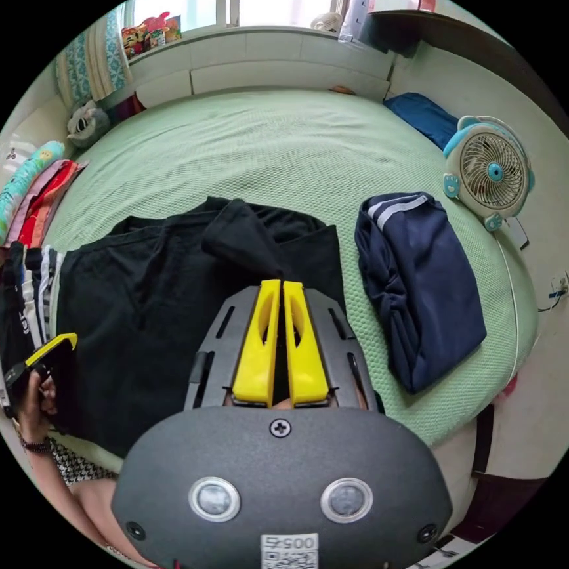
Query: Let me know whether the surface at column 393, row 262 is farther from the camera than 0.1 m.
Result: yes
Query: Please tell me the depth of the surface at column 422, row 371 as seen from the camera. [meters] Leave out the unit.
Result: 0.166
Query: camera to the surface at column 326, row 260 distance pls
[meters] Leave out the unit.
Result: 0.242
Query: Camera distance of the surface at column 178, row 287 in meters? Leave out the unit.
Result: 0.224
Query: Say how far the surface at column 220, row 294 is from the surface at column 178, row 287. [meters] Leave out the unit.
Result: 0.062
